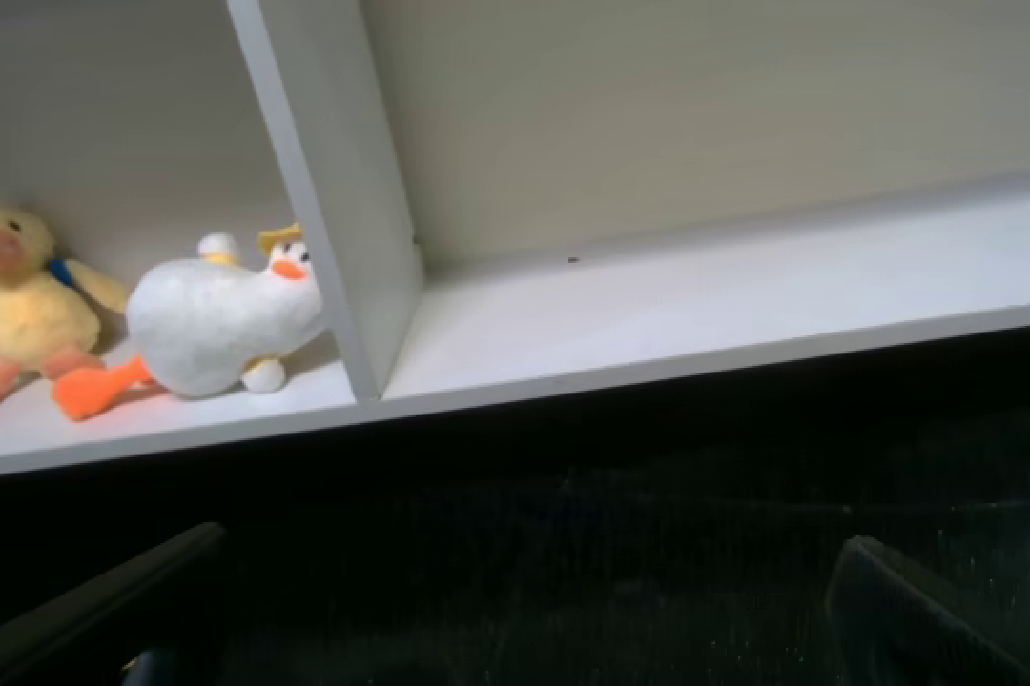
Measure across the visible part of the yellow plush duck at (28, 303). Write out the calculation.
Actual size ≈ 11.4 cm
Endpoints: (7, 394), (47, 227)
Apparent size = √((47 - 7)² + (394 - 227)²) = 172 px
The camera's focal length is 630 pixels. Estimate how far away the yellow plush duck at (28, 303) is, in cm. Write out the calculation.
Distance from the camera = focal length × actual size / apparent size = 630 × 11.4 / 172 = 41.8 cm
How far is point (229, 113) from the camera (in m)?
0.410
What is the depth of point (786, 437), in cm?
37.1
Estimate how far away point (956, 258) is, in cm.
36.0
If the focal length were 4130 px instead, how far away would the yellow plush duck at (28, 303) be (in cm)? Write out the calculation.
Distance from the camera = focal length × actual size / apparent size = 4130 × 11.4 / 172 = 273.7 cm
